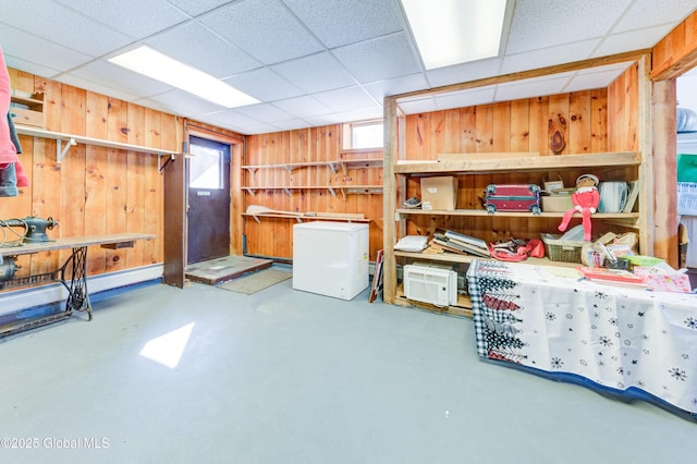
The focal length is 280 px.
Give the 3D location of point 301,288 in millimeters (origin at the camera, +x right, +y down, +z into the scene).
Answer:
(-614, 727, 3672)

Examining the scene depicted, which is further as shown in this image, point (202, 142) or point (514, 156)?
point (202, 142)

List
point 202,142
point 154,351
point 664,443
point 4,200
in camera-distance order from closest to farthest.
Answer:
point 664,443 → point 154,351 → point 4,200 → point 202,142

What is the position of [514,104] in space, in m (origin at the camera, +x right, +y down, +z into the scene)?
(1.92, -1.48, 3.27)

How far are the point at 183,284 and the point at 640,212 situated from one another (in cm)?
480

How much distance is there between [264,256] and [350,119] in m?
2.79

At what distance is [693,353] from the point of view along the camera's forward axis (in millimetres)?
1503

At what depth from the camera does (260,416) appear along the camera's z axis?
5.00ft

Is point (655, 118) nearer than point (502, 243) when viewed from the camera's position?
Yes

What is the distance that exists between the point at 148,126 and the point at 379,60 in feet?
10.4

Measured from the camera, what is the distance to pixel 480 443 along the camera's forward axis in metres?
1.37

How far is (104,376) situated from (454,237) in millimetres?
3097

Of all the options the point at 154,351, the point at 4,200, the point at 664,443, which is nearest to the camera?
the point at 664,443

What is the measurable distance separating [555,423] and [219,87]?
3920 millimetres

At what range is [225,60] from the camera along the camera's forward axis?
8.06 ft

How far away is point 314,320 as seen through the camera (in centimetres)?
278

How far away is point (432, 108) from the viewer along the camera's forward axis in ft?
11.6

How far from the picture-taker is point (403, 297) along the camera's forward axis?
3.21 m

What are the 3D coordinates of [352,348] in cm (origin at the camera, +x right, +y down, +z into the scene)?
(3, 93, 227)

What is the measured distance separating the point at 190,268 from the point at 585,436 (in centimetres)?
470

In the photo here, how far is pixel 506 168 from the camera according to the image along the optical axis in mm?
2619

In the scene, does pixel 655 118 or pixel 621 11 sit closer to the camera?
pixel 621 11

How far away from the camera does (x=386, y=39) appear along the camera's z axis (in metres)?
2.13
